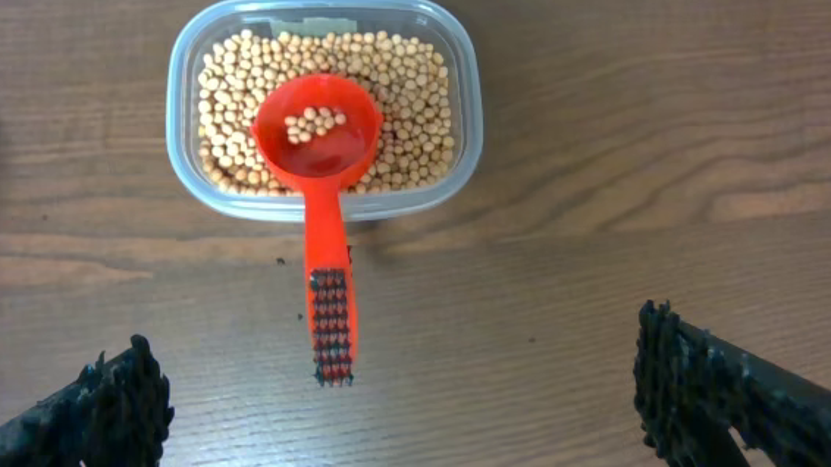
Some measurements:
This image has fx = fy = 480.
The red scoop: still ahead of the fingertips after they advance 0.1 metres in the direction they face?
yes
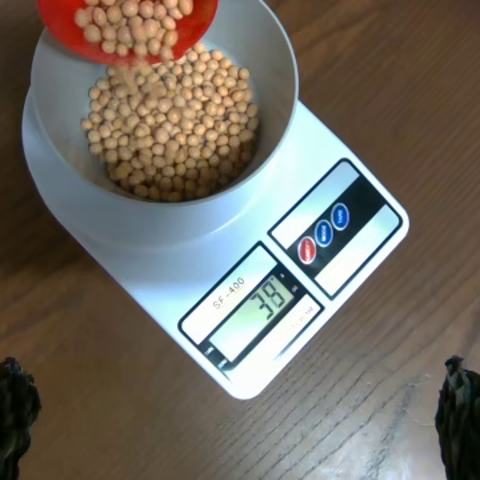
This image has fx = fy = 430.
The display: still ahead of the fingertips after they advance 0.06 metres in the direction they face?
yes
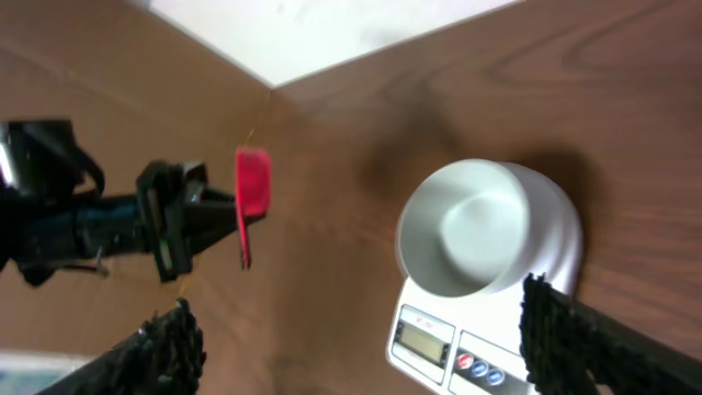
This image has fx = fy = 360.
The scale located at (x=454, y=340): still ahead of the fingertips after they advance 0.1 metres in the direction they face?
yes
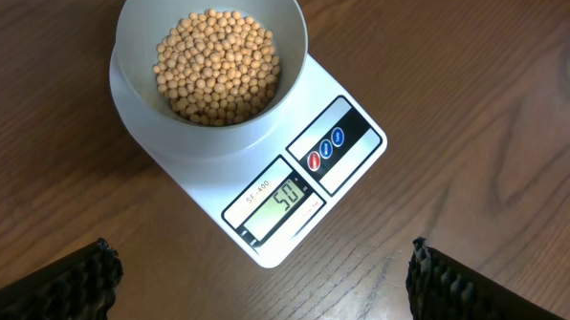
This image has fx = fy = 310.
The display: still ahead of the fingertips after they advance 0.3 metres in the direction they face?
no
